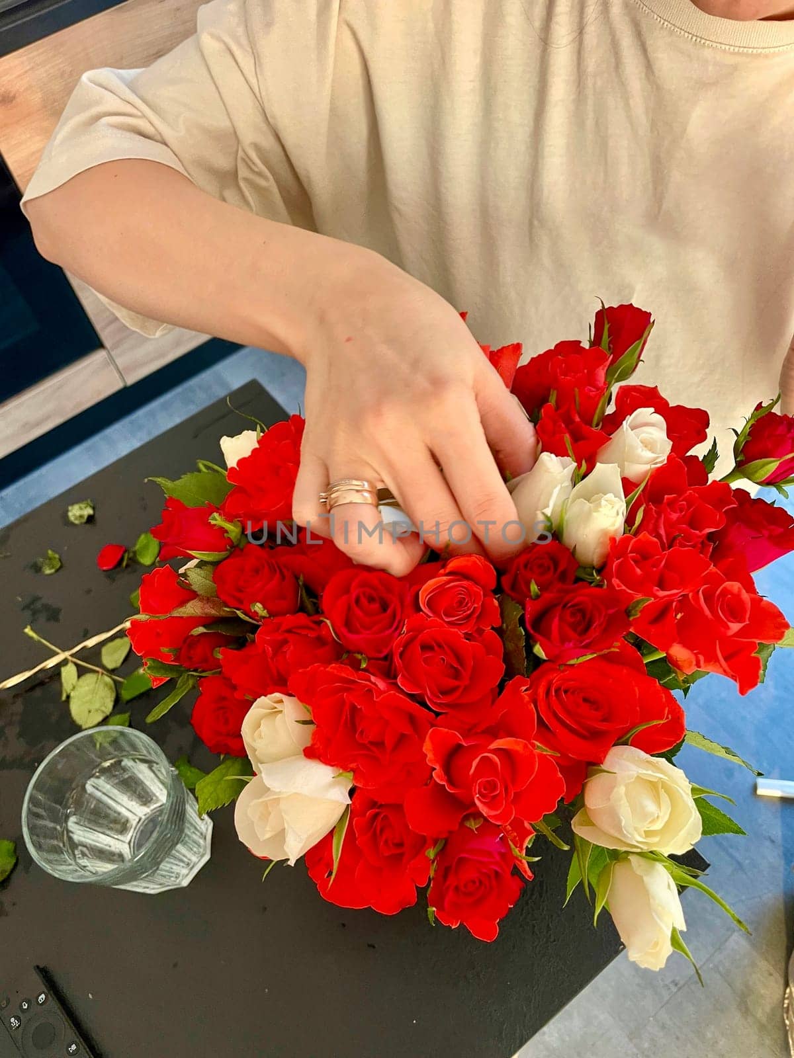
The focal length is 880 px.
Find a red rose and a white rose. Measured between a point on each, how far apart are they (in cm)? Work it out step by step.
Red rose: at (482, 783), depth ≈ 28.4 cm
White rose: at (638, 805), depth ≈ 29.4 cm
Difference across the image ≈ 5.4 cm
Depth difference = 29.4 - 28.4 = 1.0 cm
Total distance = sqrt(difference across the image^2 + depth difference^2) = sqrt(5.4^2 + 1.0^2) = 5.5 cm
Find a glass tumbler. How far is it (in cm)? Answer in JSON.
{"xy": [114, 814], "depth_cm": 48.7}
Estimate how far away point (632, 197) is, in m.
0.476
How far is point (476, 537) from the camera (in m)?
0.342
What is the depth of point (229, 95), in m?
0.457
